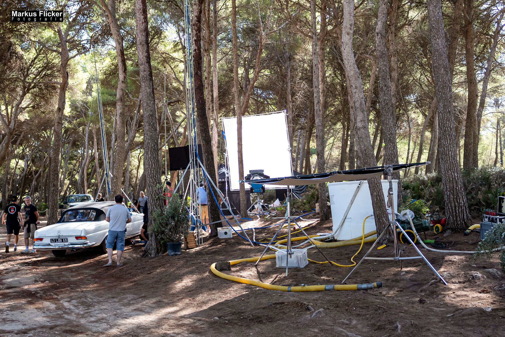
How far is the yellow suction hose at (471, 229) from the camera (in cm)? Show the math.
Edges: (464, 234), (479, 224)
True span ~ 40.0 cm
Span in the image = sqrt((479 - 464)**2 + (234 - 224)**2) = 18 px
Focal length ~ 390 px
Distance = focal length * true span / span in the image = 390 * 40.0 / 18 = 866.7 cm
